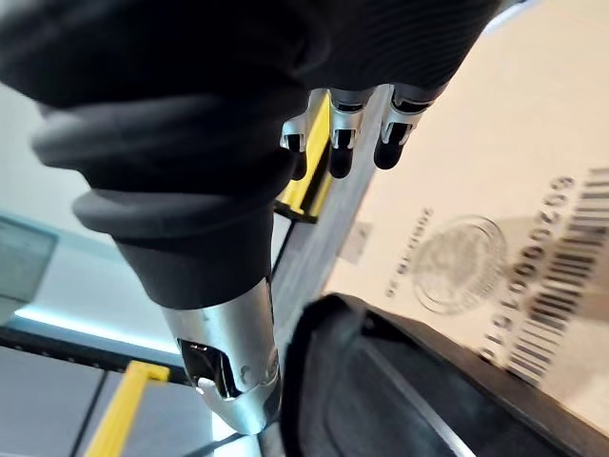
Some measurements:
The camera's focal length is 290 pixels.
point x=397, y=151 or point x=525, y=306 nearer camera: Point x=525, y=306.
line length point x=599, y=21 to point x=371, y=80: 17.4 cm.
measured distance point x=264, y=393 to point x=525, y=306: 12.5 cm.
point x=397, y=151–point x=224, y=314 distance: 14.3 cm.
